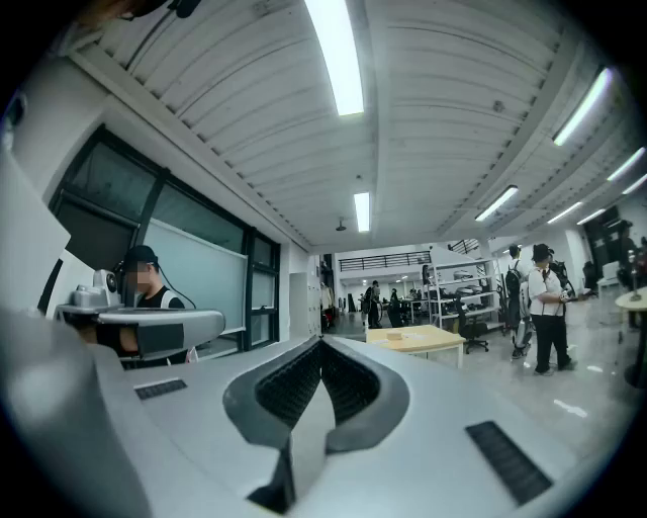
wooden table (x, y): (416, 339)
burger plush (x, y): not in this picture
